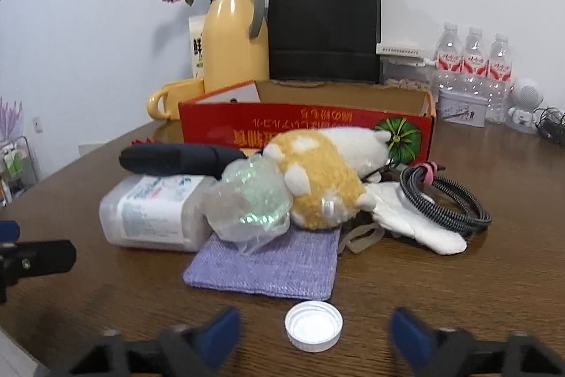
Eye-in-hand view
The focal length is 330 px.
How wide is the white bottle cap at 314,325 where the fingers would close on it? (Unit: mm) 30 millimetres
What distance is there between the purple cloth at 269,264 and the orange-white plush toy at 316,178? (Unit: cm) 6.6 centimetres
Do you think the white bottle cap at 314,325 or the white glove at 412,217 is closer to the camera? the white bottle cap
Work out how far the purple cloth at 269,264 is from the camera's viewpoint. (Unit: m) 0.213 metres
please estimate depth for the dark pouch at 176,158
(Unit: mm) 239 millimetres
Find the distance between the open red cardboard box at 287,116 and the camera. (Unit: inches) 14.0 inches
